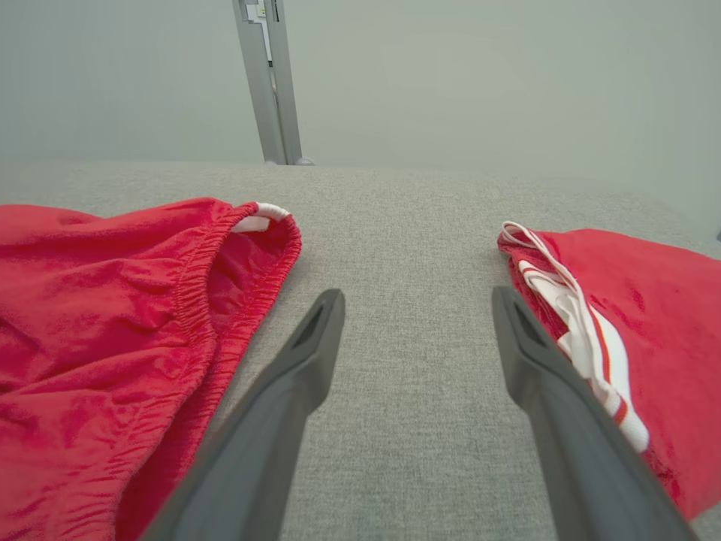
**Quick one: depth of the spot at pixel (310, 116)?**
26.8 inches

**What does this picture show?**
Two grey gripper fingers reach over a grey fabric-like surface with a piece of red fabric on the left and a red item with white trim on the right, in front of a pale wall.

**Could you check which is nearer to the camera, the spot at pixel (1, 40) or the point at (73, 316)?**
the point at (73, 316)

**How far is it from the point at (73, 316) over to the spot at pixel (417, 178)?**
11.8 inches

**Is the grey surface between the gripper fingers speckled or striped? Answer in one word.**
Speckled

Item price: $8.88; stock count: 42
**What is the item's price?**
The item's price is $8.88.

